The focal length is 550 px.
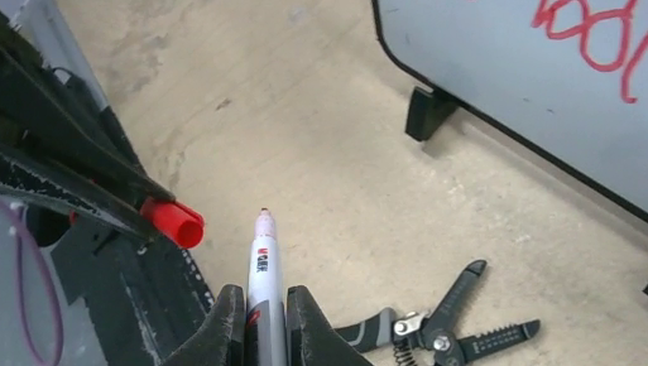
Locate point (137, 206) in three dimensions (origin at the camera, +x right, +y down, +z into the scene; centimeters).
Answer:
(-7.1, 0.9, 20.2)

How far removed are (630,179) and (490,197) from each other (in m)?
0.08

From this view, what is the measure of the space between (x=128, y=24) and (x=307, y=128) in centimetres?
26.8

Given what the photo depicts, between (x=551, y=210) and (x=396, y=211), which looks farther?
(x=396, y=211)

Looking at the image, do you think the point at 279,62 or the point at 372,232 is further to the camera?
the point at 279,62

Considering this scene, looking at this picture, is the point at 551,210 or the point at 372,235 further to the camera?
the point at 372,235

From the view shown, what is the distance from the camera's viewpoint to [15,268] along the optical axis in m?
0.51

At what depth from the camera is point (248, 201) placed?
0.40 metres

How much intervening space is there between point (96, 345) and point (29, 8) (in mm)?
454

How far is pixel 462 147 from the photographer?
0.33 metres

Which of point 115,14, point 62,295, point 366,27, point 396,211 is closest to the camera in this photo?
point 396,211

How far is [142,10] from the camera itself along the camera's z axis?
54.2 centimetres

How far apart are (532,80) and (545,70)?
0.42 inches

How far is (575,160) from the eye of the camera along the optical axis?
27.0 centimetres

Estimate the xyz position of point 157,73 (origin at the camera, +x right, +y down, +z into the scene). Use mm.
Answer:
(-153, -99, 499)

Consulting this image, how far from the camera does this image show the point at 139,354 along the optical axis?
0.40 m

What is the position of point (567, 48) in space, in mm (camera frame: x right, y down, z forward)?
(96, -52, 232)

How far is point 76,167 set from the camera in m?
0.19

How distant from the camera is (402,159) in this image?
349 mm

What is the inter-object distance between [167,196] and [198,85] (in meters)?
0.28

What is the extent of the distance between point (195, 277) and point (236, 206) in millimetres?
62

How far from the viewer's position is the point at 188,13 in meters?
0.50

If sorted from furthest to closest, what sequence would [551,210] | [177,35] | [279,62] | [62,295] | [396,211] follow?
[177,35], [62,295], [279,62], [396,211], [551,210]
